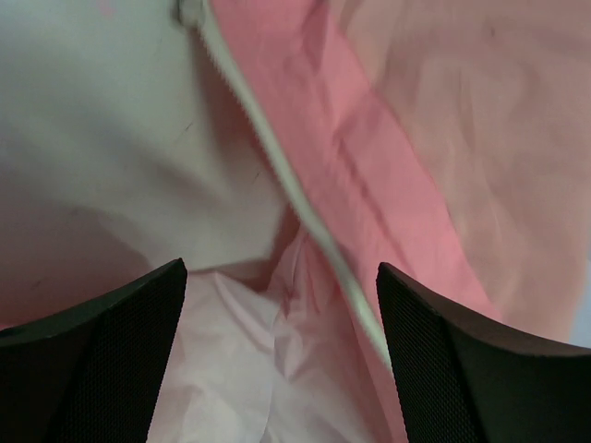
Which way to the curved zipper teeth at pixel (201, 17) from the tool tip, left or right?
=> left
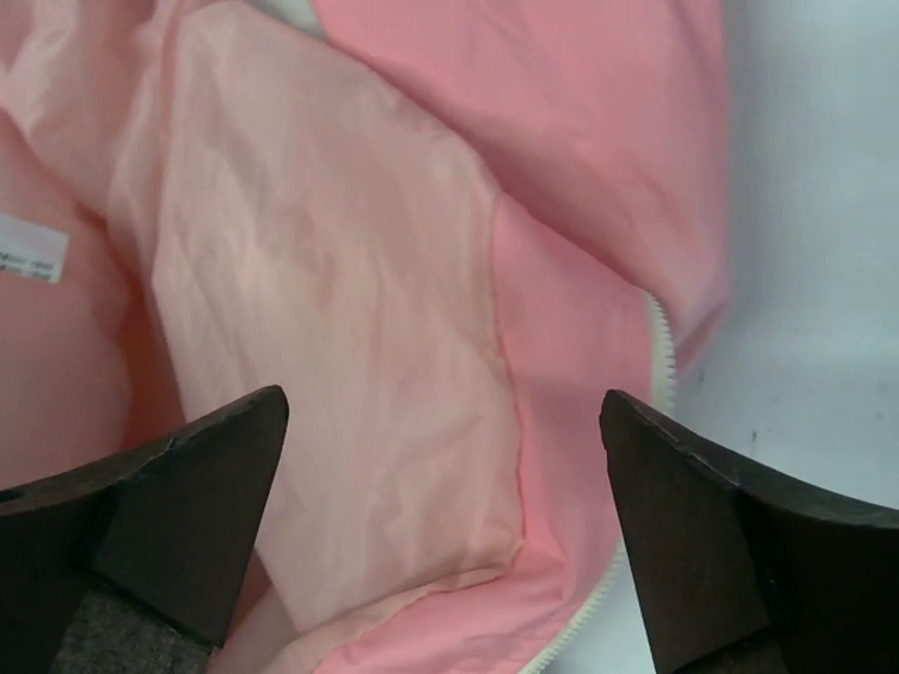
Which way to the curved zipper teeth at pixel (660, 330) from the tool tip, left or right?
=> right
